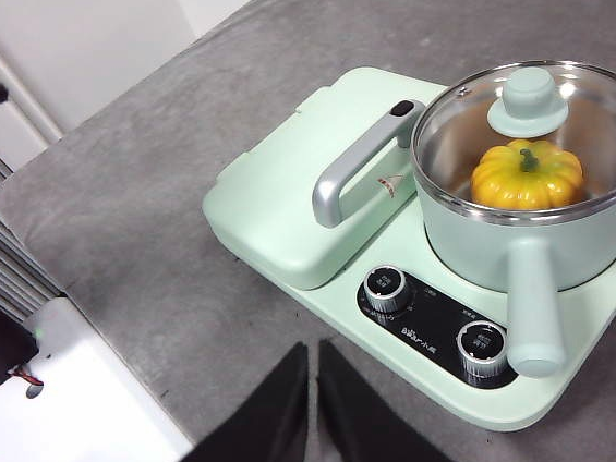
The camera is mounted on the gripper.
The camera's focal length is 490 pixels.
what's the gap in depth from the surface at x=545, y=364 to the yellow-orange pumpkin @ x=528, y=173 0.101 meters
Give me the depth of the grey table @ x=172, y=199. 0.643 meters
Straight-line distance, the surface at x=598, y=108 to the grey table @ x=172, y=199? 0.483 meters
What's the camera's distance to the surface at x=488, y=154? 0.395 meters
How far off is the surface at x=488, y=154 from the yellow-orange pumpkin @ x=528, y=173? 0.038 meters
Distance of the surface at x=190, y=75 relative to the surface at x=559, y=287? 0.699 meters
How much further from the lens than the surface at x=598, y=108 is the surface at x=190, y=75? 0.500 meters
